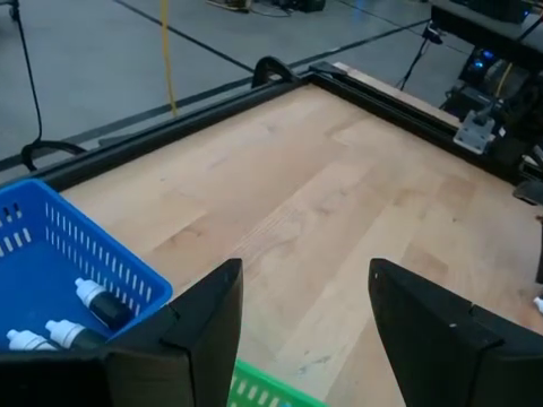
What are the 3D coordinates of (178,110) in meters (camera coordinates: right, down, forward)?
(-0.544, -0.542, 2.136)

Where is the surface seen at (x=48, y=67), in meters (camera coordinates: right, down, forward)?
(-1.319, -0.804, 2.152)

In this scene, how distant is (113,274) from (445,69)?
4400 mm

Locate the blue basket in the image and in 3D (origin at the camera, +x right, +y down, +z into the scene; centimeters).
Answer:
(32, 260), at (-18.8, 4.5, 28.5)

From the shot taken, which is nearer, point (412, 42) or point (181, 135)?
point (181, 135)

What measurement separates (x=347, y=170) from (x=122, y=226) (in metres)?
0.30

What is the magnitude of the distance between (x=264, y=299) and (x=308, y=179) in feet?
0.64

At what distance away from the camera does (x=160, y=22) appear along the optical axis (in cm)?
314.6

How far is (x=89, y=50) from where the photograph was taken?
8.005 feet

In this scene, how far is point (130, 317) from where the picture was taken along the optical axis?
25.9 cm

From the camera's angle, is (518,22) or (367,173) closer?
(367,173)

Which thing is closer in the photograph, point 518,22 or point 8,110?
point 518,22

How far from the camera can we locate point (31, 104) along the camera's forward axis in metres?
1.85

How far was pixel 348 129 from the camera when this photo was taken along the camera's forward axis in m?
0.60

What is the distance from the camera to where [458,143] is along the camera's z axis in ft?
2.00

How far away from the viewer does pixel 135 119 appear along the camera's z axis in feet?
6.46

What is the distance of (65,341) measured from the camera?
235mm

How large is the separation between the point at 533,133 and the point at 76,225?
63.6cm
